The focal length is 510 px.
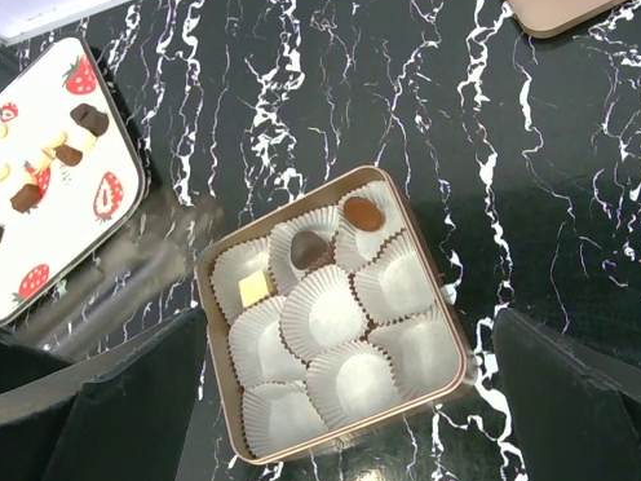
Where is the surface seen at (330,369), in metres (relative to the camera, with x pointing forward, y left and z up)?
(0.389, -0.008, -0.099)

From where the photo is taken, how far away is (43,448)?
0.242 feet

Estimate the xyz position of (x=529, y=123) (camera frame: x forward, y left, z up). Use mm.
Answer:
(410, -173, 97)

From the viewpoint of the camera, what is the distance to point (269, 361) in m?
0.42

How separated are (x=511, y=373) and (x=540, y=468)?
0.03 m

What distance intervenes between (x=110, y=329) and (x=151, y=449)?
0.47 meters

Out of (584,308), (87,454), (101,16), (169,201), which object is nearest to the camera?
(87,454)

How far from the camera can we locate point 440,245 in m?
0.41

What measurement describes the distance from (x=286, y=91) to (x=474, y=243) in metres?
0.26

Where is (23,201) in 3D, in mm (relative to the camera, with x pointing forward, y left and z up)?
(654, 369, 49)

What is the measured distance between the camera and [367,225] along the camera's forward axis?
427mm

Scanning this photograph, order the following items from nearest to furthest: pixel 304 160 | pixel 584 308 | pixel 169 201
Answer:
pixel 584 308 < pixel 304 160 < pixel 169 201

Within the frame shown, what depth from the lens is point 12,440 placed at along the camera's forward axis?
0.221 ft

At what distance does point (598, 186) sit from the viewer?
370 millimetres

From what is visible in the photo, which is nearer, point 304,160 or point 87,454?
point 87,454

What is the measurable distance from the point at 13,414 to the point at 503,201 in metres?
0.38

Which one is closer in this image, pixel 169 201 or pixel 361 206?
pixel 361 206

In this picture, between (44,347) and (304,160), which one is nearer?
(304,160)

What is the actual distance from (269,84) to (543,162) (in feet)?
0.98

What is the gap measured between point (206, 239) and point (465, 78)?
293mm

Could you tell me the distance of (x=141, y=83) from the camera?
2.122ft

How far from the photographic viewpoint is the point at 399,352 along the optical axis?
1.198ft

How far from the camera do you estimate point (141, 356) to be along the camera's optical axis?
10.7 centimetres
